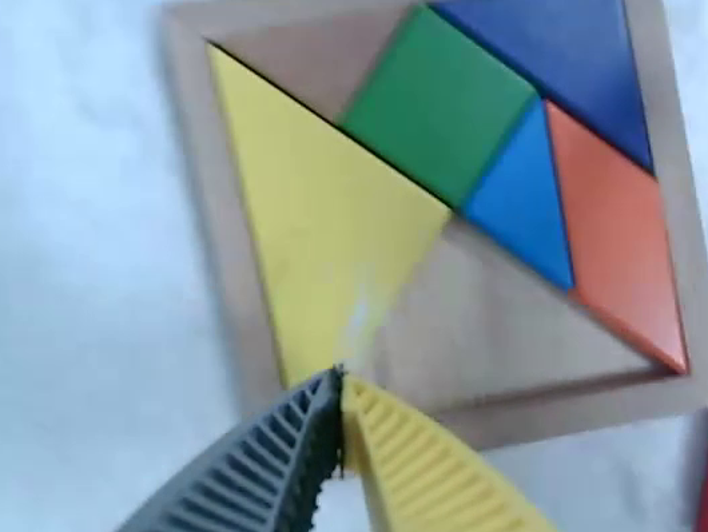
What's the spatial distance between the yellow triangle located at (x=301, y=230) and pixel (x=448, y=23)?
5.5 centimeters
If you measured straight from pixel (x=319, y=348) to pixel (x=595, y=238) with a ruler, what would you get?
6.7 centimeters
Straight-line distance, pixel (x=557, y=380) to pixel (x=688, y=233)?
4.5 centimeters
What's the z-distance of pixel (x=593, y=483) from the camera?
15.2 centimeters
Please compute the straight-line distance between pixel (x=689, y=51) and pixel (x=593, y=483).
10.7 centimeters
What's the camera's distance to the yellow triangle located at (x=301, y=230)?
13.6 centimeters
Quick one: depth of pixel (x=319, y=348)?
13.8 centimeters
